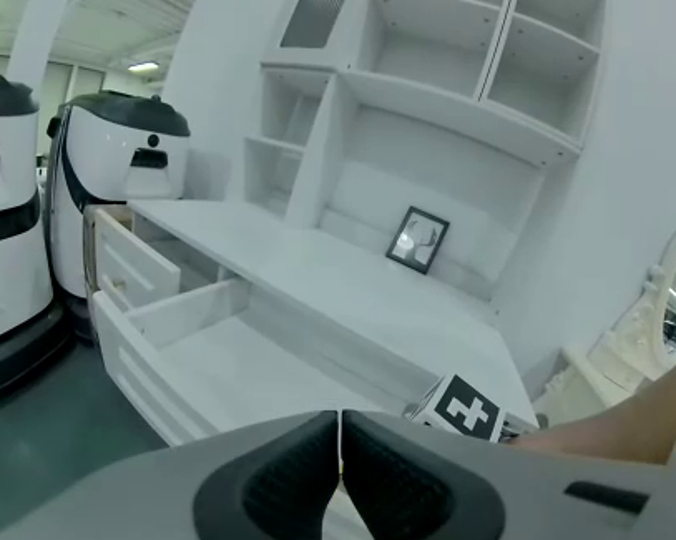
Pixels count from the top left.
For point (469, 256) versus point (244, 387), closer to the camera is point (244, 387).
Point (495, 426) and point (244, 387) sit about 13 in from each other.
The depth at point (542, 211) is 25 in.
In this image, the depth of point (489, 191) is roughly 31 in.
Point (264, 353) lies at roughly 17 in from the camera.
The distance between the lens and point (391, 221) is 37 in.
